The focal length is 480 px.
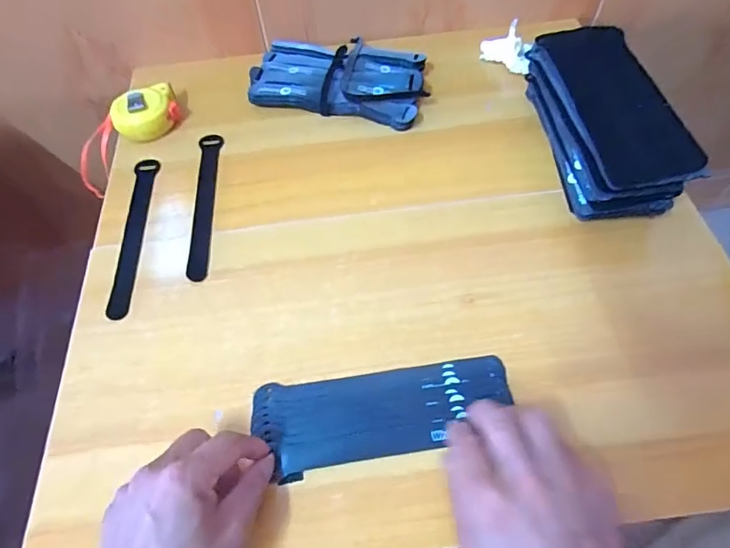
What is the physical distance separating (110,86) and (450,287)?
67.4 centimetres

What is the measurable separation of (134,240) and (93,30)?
47.0 centimetres

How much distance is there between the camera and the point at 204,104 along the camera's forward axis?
23.20 inches

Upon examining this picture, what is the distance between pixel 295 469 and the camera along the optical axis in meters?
0.356

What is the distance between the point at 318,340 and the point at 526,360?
179 mm

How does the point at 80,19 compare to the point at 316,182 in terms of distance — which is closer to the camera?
the point at 316,182

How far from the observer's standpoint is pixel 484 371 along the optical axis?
1.253 feet

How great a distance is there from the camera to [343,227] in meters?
0.495

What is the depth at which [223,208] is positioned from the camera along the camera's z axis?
0.495 m

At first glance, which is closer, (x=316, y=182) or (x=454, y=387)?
(x=454, y=387)

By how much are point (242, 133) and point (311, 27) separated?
0.702 ft

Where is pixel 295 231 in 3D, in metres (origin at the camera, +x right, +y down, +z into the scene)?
(-0.073, -0.044, 0.494)

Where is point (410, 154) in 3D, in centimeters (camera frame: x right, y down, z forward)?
(5.3, -14.1, 55.9)

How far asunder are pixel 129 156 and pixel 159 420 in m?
0.316

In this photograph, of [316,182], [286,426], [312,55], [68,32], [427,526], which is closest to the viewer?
[427,526]

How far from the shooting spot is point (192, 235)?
0.475 m

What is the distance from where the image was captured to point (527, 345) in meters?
0.406

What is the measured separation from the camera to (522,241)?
457mm

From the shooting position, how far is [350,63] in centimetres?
57.3

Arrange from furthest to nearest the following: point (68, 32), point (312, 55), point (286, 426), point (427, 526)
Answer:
point (68, 32) > point (312, 55) > point (286, 426) > point (427, 526)

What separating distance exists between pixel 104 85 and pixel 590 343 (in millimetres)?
806

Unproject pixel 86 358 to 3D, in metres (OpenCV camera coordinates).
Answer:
(-0.239, 0.073, 0.408)

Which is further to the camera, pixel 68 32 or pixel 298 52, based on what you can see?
pixel 68 32
